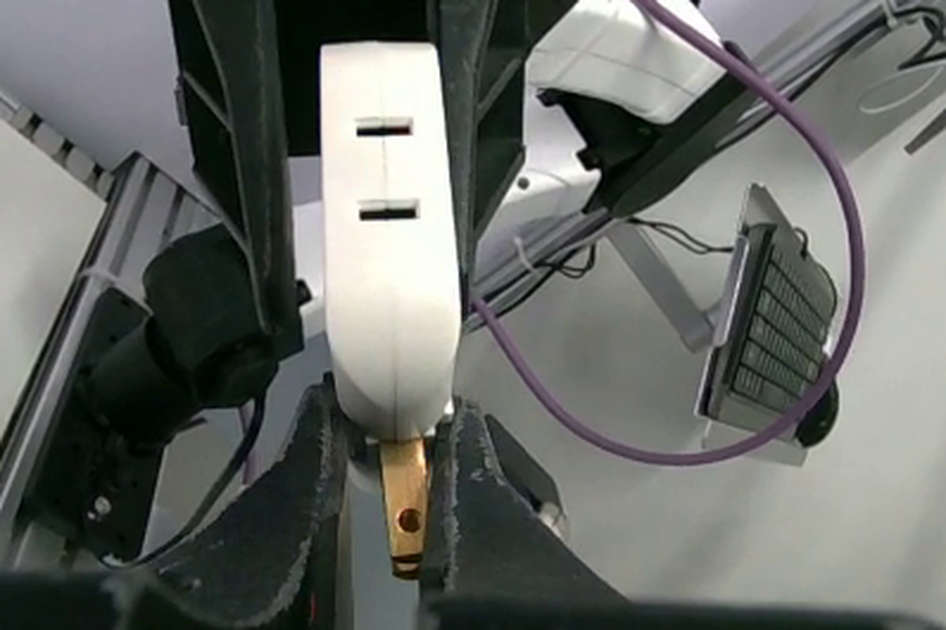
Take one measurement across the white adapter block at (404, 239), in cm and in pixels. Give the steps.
Actual size ≈ 1.8 cm
Edge pixels: (323, 243), (454, 238)
Size in the image = sqrt((454 - 323)^2 + (243 - 238)^2) = 131 px
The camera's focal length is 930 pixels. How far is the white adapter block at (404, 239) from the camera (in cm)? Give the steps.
Distance = focal length * actual size / size in the image = 930 * 1.8 / 131 = 12.8 cm
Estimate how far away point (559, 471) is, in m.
1.154
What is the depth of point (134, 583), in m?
0.035
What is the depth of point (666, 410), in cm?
108.9
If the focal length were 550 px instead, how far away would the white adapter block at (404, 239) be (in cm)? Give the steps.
Distance = focal length * actual size / size in the image = 550 * 1.8 / 131 = 7.6 cm
